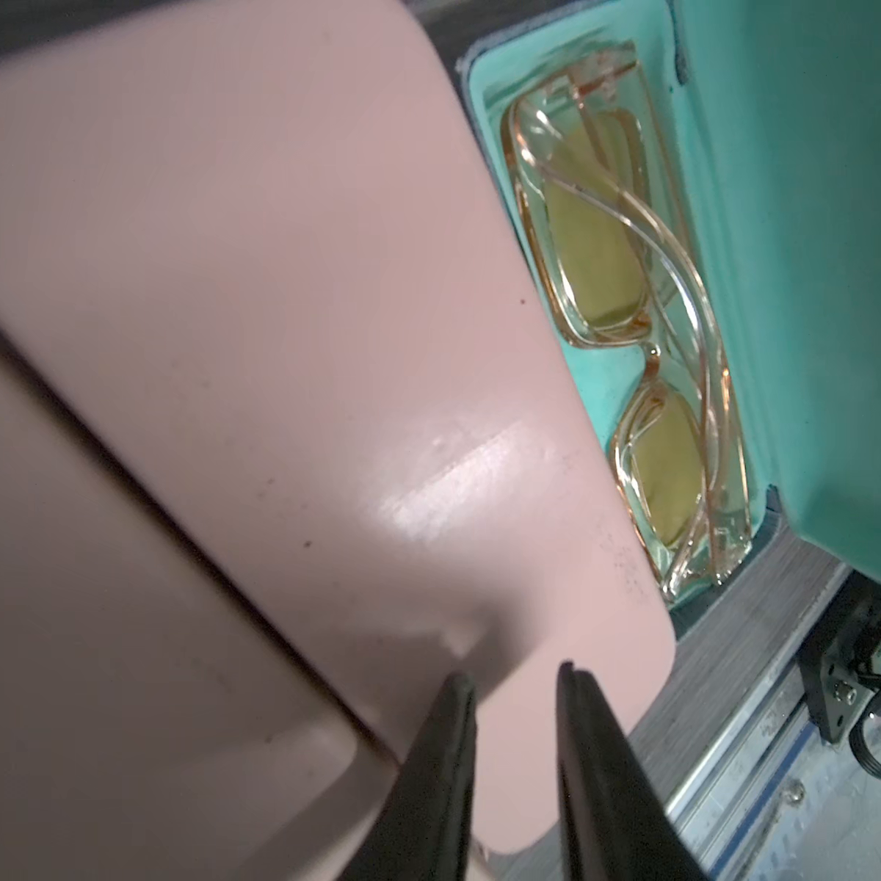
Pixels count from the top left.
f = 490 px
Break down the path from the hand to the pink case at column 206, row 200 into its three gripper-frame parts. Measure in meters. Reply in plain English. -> 0.037 meters to the left, 0.084 meters up and 0.003 meters forward.
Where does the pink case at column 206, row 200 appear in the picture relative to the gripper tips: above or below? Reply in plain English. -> The pink case at column 206, row 200 appears above the gripper tips in the picture.
